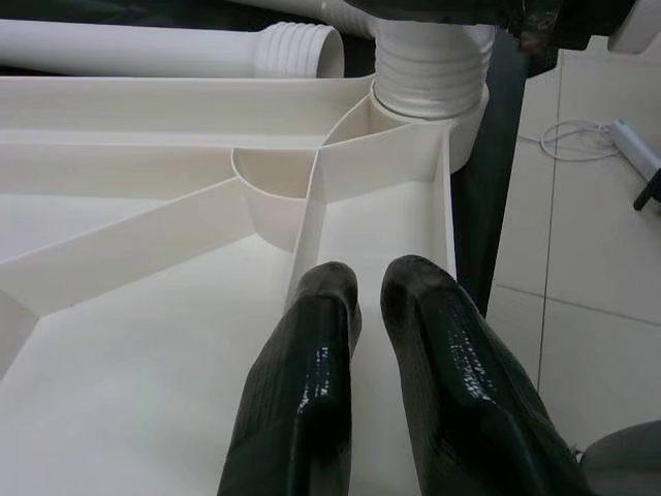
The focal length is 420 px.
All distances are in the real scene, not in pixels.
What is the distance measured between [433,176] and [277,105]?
8.1cm

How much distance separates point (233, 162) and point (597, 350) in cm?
93.1

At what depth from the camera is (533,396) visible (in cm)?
6.1

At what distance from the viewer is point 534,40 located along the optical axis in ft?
0.454

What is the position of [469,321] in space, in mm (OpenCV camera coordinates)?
(21, 12, 67)

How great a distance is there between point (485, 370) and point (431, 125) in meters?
0.146

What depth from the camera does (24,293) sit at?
0.554ft

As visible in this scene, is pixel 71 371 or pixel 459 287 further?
pixel 71 371

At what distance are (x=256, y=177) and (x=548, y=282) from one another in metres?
0.944

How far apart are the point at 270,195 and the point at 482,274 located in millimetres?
102

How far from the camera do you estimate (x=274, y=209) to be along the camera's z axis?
7.28 inches

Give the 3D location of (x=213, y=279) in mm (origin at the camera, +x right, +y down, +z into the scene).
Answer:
(-52, 14, 177)

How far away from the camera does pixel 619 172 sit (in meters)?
1.156

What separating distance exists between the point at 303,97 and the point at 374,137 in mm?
39

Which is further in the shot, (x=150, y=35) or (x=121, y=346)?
(x=150, y=35)

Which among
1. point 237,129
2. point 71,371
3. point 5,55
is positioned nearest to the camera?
point 71,371

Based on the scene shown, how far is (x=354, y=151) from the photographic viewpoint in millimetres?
193

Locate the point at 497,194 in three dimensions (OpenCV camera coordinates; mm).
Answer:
(85, -27, 223)

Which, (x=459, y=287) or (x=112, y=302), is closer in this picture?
(x=459, y=287)

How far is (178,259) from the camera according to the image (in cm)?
18.4

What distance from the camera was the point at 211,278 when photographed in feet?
0.584

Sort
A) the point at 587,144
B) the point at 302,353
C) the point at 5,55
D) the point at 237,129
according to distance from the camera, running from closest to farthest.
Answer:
the point at 302,353, the point at 237,129, the point at 5,55, the point at 587,144

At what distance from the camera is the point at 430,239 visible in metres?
0.186
